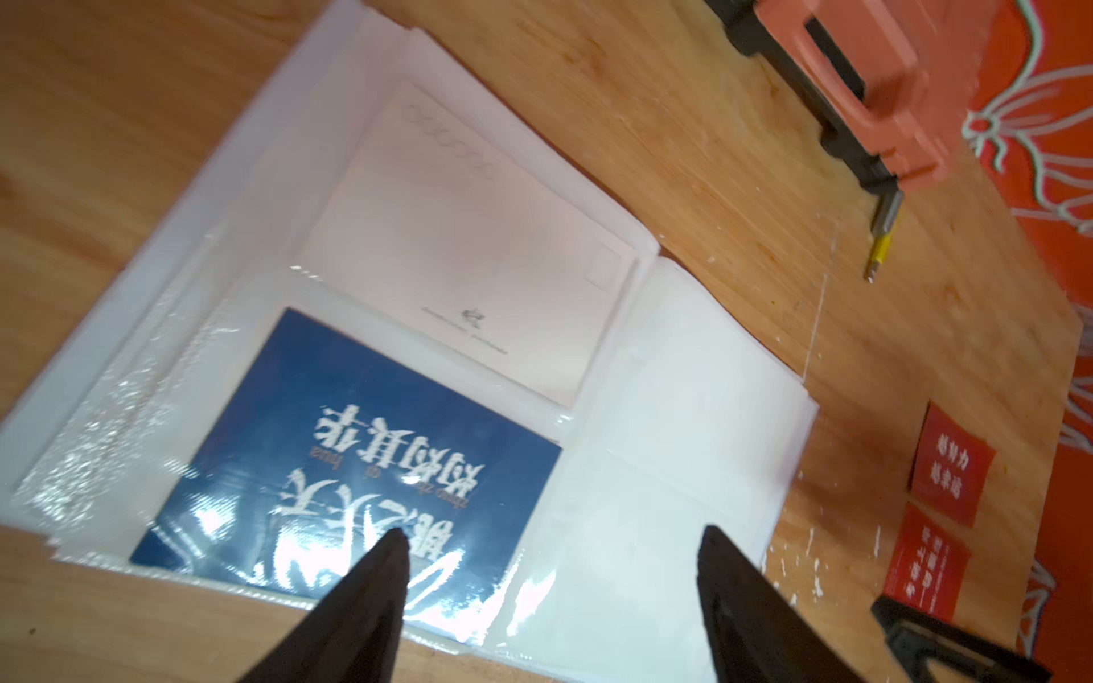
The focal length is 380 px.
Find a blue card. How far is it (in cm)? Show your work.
Location: (343, 449)
Edges: (209, 434), (502, 583)
Apparent size = sqrt((502 - 209)**2 + (583 - 434)**2) = 329 px
Physical size ~ 15.4 cm
Depth = focal length * physical size / apparent size = 380 * 15.4 / 329 = 17.8 cm
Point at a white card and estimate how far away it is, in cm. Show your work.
Location: (442, 235)
Edges: (346, 172), (610, 316)
Apparent size = sqrt((610 - 346)**2 + (316 - 172)**2) = 301 px
Physical size ~ 15.2 cm
Depth = focal length * physical size / apparent size = 380 * 15.2 / 301 = 19.2 cm
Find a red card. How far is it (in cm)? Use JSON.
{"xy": [928, 565], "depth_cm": 41.2}
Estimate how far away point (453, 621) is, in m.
0.201
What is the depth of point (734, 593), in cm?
7.7
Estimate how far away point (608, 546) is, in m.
0.239
